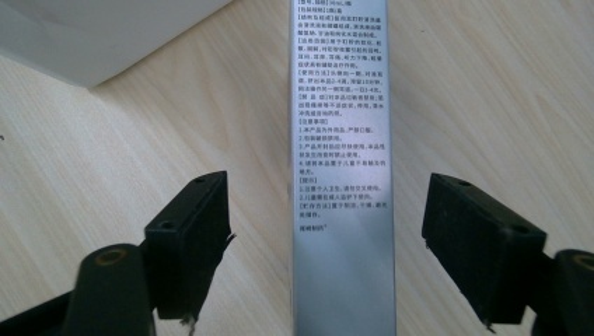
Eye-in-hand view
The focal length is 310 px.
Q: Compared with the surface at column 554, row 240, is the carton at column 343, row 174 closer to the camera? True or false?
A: True.
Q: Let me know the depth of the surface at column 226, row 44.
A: 197 mm.
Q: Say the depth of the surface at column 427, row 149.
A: 200 mm.
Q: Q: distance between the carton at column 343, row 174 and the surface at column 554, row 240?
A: 186 mm.
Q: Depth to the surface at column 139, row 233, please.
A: 186 mm.
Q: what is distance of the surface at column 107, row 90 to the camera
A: 190 mm.
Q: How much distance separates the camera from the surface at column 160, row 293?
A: 69 mm.
